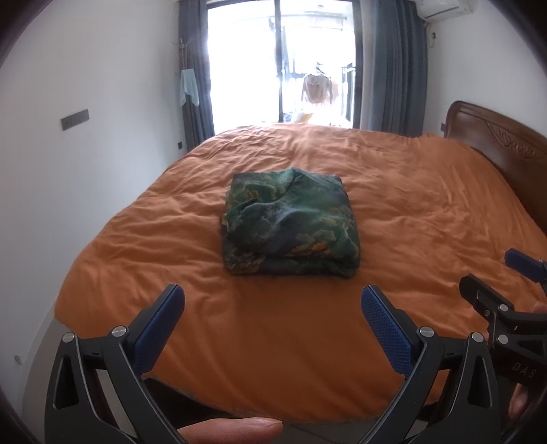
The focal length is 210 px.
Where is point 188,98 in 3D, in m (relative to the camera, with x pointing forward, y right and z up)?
(1.953, -0.945, 1.467)

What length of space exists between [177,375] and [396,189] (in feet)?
2.77

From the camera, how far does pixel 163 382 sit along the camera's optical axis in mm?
236

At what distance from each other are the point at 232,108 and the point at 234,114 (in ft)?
0.28

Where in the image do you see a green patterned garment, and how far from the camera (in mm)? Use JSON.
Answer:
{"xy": [289, 224], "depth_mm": 404}

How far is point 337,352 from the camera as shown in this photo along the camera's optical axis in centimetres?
27.1

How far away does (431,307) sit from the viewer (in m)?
0.31

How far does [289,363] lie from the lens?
0.860ft

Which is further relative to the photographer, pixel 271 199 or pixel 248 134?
pixel 248 134

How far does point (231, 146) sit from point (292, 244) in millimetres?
866

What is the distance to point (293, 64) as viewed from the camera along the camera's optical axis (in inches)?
85.45

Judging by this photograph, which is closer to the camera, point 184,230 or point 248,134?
point 184,230

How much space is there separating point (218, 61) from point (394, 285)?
122.07 inches

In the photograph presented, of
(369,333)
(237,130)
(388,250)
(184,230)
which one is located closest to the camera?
(369,333)

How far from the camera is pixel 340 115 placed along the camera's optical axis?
2.49 m

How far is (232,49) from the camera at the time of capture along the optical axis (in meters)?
2.04

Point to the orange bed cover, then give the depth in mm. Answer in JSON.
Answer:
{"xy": [239, 342], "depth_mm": 290}

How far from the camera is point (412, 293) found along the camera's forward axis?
342 millimetres

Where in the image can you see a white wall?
[85, 171]

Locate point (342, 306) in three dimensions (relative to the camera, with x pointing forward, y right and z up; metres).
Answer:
(0.338, 0.125, -0.140)
